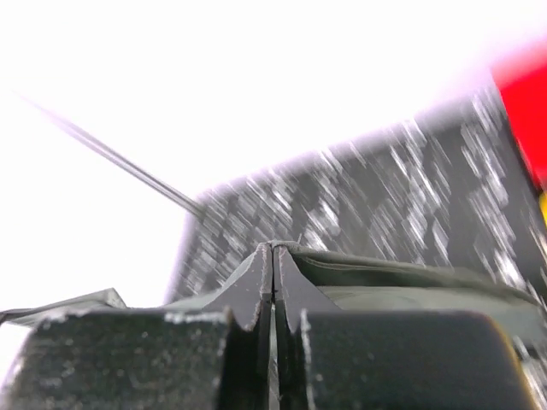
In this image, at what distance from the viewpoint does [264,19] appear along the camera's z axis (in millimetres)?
577

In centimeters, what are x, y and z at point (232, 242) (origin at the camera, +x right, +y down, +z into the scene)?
(-12.6, 9.6, 95.9)

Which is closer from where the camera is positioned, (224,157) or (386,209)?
(386,209)

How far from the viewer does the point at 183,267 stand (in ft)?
3.425

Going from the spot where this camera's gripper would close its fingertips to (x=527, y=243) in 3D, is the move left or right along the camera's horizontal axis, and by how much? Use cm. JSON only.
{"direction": "right", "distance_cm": 38.8}

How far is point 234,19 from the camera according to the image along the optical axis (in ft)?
1.920

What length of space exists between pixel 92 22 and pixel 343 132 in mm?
557

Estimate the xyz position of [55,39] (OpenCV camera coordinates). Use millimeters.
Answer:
(-452, -346, 676)

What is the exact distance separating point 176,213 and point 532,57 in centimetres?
98.5

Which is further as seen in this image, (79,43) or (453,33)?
(79,43)

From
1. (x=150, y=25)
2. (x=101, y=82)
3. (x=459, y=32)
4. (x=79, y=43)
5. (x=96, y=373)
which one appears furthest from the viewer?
(x=101, y=82)

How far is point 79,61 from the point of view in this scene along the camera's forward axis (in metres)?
0.717

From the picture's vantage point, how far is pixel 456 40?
1.821 ft

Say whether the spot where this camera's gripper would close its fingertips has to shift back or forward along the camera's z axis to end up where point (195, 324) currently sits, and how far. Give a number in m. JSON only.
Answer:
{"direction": "back", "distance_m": 0.116}

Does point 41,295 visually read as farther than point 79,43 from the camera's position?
Yes

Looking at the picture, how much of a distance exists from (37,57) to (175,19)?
0.364m

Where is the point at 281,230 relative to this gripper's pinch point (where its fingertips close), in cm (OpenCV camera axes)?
(1.4, 3.6, 71.4)

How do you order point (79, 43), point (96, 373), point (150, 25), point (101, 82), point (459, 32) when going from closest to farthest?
1. point (96, 373)
2. point (459, 32)
3. point (150, 25)
4. point (79, 43)
5. point (101, 82)

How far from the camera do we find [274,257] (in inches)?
5.00

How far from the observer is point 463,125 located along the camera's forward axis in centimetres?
69.0

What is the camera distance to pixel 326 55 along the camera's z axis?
617mm

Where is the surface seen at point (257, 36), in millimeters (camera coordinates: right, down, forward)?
(-35, -315, 607)

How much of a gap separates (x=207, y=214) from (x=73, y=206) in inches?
15.49

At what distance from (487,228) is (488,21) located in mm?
331

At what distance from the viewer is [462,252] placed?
1.838 feet

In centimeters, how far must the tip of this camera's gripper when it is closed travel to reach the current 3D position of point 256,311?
7.2

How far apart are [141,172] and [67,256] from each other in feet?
1.055
